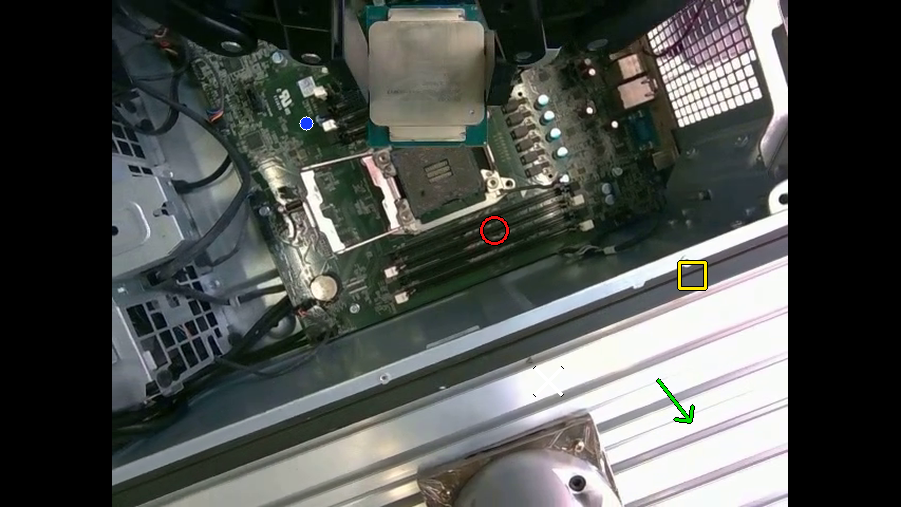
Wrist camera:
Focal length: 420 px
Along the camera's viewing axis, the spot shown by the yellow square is 17.7 centimetres out.
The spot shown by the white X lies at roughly 35.8 centimetres from the camera.
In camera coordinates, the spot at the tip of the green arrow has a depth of 36.5 centimetres.
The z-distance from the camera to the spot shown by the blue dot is 31.4 centimetres.
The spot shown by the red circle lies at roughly 32.1 centimetres from the camera.
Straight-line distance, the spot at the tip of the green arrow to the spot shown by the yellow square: 25.8 centimetres.
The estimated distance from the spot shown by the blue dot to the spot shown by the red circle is 16.3 centimetres.
